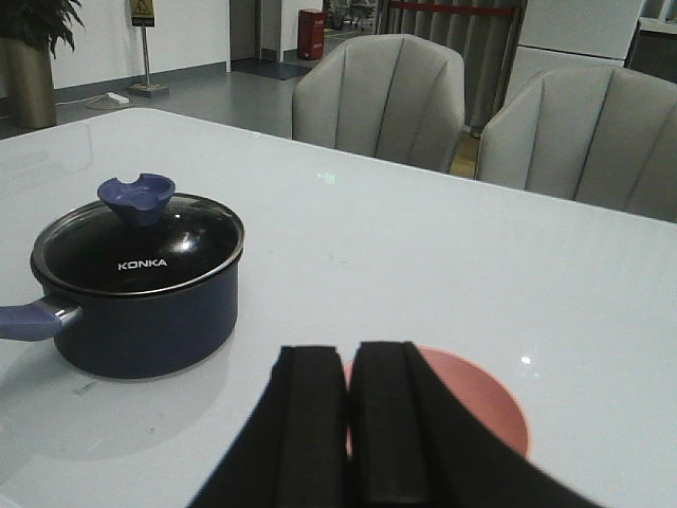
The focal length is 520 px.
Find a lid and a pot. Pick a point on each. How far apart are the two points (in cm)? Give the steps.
Lid: at (107, 249), depth ≈ 42.6 cm
Pot: at (134, 269), depth ≈ 40.7 cm
Gap in the image plane ≈ 3.3 cm
Depth gap = 42.6 − 40.7 = 1.9 cm
Distance = √(gap in the image plane² + depth gap²) = √(3.3² + 1.9²) = 3.8 cm
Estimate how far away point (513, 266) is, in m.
0.66
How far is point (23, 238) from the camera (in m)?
0.63
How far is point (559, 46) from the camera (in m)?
2.94
